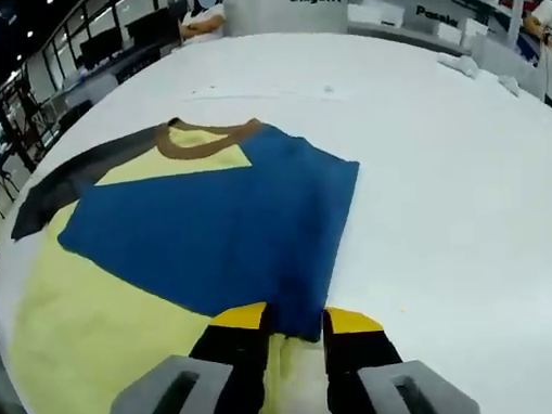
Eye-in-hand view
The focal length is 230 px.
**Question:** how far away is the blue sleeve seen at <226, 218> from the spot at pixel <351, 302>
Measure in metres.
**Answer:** Approximately 0.10 m

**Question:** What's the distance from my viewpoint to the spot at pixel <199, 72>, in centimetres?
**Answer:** Approximately 44 cm

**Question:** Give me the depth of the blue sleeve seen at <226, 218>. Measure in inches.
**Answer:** Approximately 6 in

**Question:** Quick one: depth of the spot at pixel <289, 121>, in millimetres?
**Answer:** Approximately 252 mm

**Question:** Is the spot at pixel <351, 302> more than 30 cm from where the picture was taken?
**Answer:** Nope

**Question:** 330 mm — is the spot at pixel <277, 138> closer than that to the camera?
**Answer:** Yep

